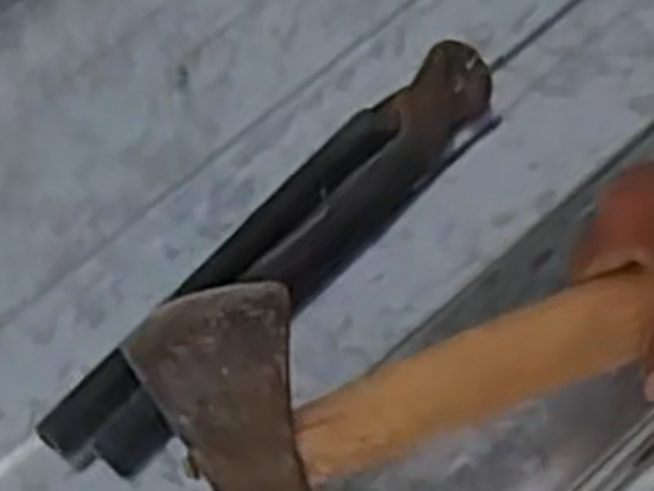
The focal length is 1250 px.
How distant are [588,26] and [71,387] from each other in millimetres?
297

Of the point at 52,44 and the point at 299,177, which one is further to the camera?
the point at 52,44

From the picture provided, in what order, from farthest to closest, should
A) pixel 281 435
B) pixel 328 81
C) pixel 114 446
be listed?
pixel 328 81, pixel 114 446, pixel 281 435

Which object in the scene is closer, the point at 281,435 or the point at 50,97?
the point at 281,435

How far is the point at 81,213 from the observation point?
25.40 inches

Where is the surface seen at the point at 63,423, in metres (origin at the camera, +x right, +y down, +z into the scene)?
(-0.111, 0.075, 0.533)

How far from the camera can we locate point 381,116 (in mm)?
577

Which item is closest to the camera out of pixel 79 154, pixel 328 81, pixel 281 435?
pixel 281 435

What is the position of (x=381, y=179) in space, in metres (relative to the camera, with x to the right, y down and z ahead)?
(0.025, -0.030, 0.574)

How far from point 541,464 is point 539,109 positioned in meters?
0.17

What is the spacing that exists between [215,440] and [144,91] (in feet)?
0.83

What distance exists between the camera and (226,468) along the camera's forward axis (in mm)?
476

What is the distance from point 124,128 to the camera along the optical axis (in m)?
0.66

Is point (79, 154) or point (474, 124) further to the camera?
point (79, 154)

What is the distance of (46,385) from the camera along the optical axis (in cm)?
55.7

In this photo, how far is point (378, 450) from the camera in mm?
486

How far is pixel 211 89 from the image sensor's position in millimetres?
665

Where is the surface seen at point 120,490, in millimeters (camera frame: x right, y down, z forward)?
(-87, 104, 534)

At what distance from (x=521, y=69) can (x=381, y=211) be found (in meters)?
0.10

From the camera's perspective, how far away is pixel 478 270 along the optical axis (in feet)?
1.84

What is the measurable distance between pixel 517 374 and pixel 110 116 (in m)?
0.28

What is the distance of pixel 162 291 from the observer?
56.6cm

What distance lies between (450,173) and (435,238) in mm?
33
